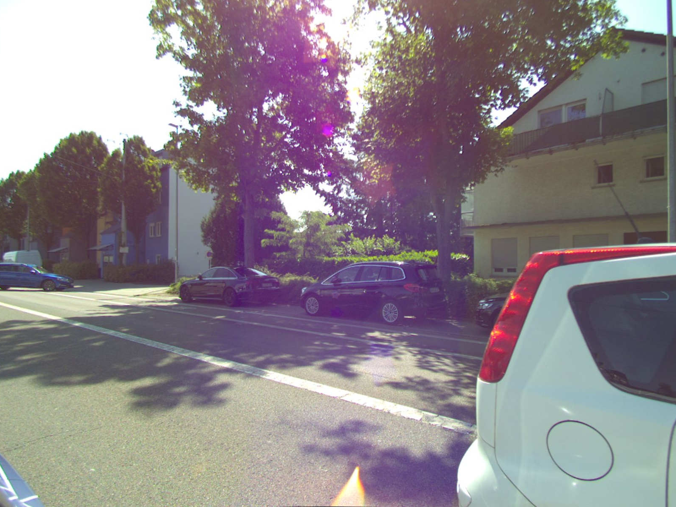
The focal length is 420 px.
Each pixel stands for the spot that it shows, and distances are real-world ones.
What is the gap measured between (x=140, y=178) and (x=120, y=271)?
273 inches

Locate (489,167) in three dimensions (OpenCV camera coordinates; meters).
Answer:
(4.21, -2.32, 11.77)

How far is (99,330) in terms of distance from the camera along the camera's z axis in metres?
8.83

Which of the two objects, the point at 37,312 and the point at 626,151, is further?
the point at 626,151

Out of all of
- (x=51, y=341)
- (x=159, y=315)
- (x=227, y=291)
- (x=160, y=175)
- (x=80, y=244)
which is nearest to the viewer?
(x=51, y=341)

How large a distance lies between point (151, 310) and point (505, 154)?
38.8 feet

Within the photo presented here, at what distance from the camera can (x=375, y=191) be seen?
3427 centimetres

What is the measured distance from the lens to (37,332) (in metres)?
8.81

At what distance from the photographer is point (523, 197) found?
1909 cm

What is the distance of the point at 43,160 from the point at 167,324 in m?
37.5

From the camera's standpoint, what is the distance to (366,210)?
132 feet

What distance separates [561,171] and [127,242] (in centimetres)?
3300

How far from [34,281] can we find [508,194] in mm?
24886

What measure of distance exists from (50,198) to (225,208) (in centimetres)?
2042

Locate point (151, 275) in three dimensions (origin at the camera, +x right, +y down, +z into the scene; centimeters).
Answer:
(-1459, 164, 3268)

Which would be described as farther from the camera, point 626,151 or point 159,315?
point 626,151

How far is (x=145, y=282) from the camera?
32706mm

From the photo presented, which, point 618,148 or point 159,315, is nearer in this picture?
point 159,315

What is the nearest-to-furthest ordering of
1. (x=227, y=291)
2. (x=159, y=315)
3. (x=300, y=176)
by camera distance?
(x=159, y=315)
(x=227, y=291)
(x=300, y=176)

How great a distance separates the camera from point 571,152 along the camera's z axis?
55.7ft

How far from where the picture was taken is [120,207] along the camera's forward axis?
32128 mm

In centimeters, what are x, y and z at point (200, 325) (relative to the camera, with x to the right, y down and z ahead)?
(-332, 169, 1011)

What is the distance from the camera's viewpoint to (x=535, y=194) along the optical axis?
18.7 meters
